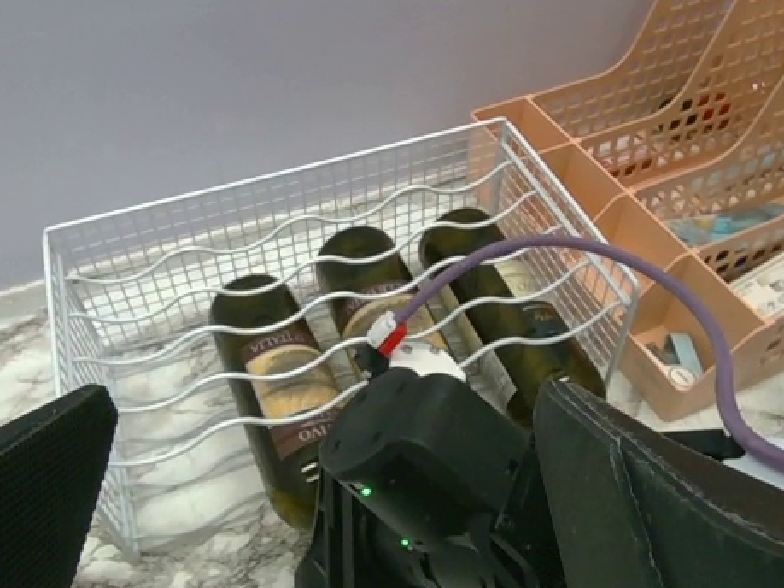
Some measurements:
- end effector to the bottle at <263, 354> axial: 9.4 inches.
- the bottle at <263, 354> side relative to gripper (left/right): Left.
